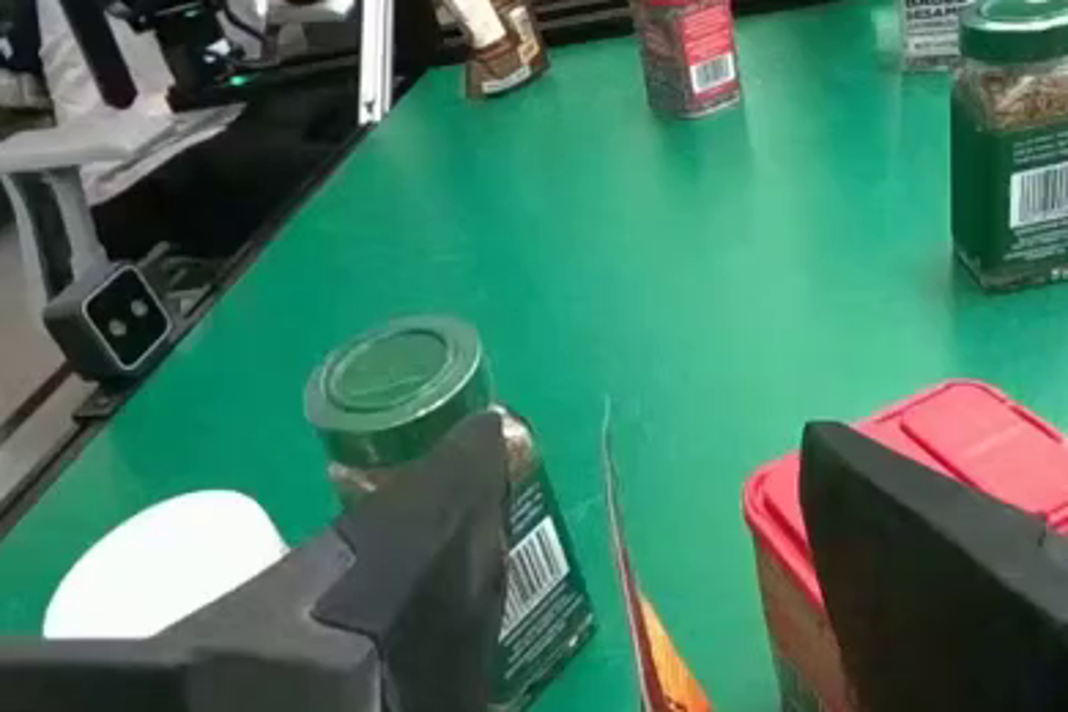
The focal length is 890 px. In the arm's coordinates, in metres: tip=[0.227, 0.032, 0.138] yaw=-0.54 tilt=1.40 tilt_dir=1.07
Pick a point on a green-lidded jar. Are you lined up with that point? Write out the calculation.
Green-lidded jar: at (1031, 80)
Where the gripper would land if lowered straight down: below the image
Gap right in the image ≈ 0.138 m
Gap up in the image ≈ 0.218 m
Image right, in the arm's axes = (cos(yaw), sin(yaw)) = (cos(-0.54), sin(-0.54)) = (0.858, -0.514)
Image up, in the arm's axes = (-sin(yaw), cos(yaw)) = (0.514, 0.858)
Move = gap right × image right + gap up × image up = 0.138 × (0.858, -0.514) + 0.218 × (0.514, 0.858) = (0.230, 0.116) m
Target = tip + move = (0.227, 0.032) + (0.230, 0.116) = (0.457, 0.148) m
Length of the move = √(0.230² + 0.116²) = 0.258 m
Lined up (within 0.02 m)? 0.258 ≥ 0.02, so no
